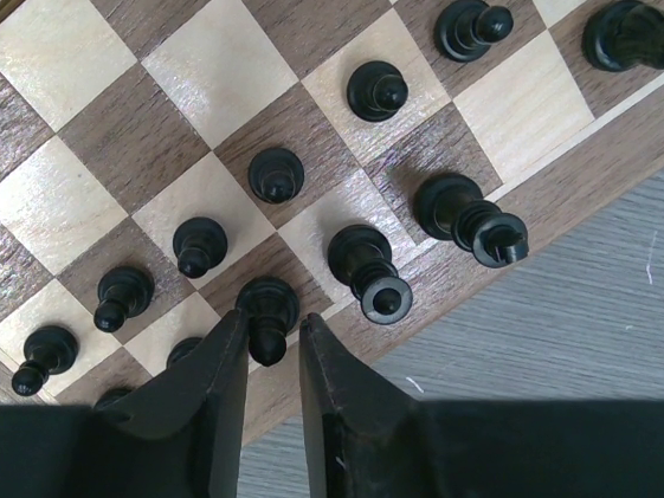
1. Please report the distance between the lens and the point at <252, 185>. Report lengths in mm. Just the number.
140
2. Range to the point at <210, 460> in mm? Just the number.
73
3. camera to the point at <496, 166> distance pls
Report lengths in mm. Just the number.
154
